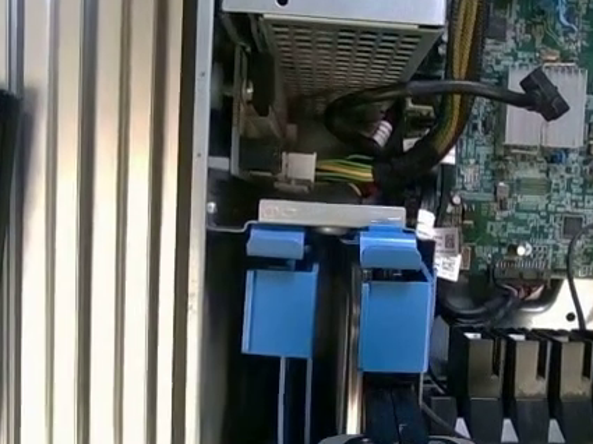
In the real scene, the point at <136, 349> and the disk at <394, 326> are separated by 208 millimetres, point to point.
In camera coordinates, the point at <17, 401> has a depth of 329 millimetres.
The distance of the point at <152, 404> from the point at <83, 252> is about 97 millimetres.
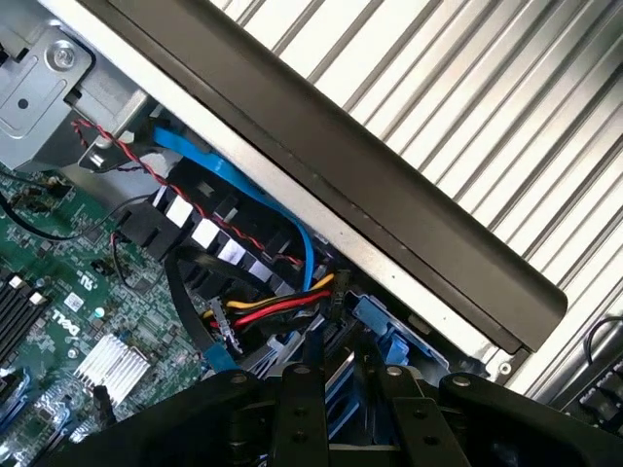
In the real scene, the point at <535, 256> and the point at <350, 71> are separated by 226 millimetres, point to point.
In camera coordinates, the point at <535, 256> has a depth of 329 millimetres.
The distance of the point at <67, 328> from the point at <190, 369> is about 106 millimetres.
